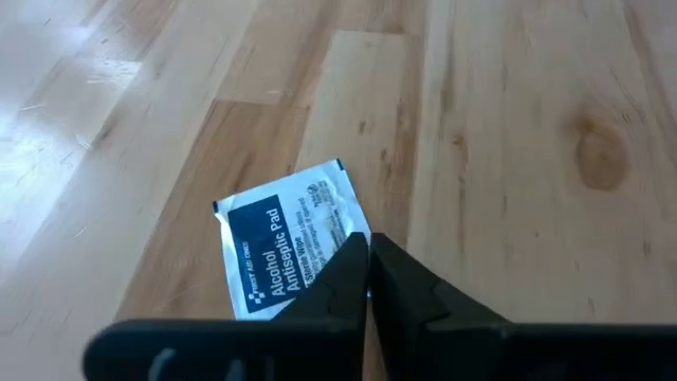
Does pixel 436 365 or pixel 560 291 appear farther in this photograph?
pixel 560 291

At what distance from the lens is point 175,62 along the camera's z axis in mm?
150

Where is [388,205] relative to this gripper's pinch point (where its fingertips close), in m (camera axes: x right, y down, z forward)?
(0.005, -0.015, 0.002)

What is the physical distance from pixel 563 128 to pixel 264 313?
0.386 ft

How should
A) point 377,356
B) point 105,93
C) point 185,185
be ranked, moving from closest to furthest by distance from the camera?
point 377,356
point 185,185
point 105,93

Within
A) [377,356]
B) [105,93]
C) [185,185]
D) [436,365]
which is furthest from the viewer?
[105,93]

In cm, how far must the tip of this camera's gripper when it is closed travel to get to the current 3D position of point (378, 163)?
3.1

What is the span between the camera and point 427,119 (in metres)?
0.126

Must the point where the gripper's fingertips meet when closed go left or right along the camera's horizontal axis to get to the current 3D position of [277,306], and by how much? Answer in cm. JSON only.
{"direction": "left", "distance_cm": 2.8}

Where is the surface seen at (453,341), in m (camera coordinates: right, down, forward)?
(0.016, 0.021, 0.050)

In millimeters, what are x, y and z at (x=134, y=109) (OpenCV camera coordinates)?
(-84, -35, 139)

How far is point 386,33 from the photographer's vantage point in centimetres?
14.9

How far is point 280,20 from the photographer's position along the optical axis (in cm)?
15.7

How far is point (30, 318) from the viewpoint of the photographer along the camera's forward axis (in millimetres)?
103

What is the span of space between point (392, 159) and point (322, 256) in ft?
0.137

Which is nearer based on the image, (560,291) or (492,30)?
(560,291)

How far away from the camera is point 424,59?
0.140 m

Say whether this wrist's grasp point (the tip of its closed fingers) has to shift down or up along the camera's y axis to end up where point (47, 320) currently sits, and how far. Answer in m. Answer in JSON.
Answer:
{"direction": "down", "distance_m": 0.019}

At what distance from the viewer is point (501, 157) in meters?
0.116

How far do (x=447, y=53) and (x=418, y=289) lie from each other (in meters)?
0.109

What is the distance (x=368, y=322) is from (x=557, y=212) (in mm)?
68

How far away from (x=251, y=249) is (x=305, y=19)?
0.110 metres

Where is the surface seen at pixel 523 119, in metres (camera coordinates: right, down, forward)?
(0.066, -0.027, 0.123)

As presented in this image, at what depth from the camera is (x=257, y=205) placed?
11.5 cm

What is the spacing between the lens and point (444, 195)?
0.112m

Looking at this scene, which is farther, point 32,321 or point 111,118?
point 111,118
